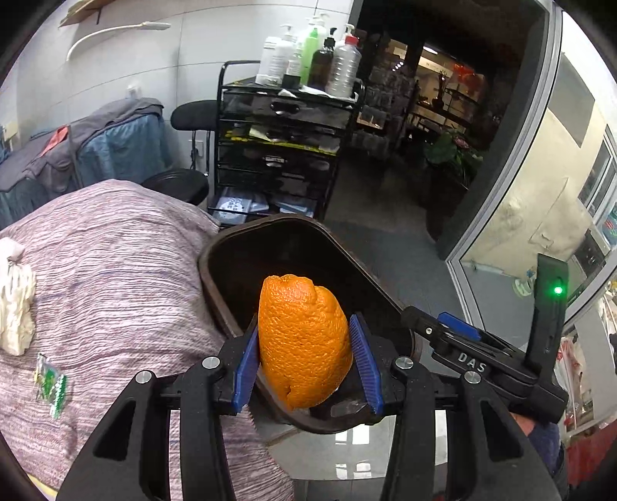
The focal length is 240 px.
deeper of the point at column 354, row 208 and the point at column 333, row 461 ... point at column 354, row 208
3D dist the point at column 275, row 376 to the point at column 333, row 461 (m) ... 0.85
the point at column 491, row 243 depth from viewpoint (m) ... 1.23
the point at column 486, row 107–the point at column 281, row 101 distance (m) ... 4.33
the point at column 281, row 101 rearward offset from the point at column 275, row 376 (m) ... 0.37
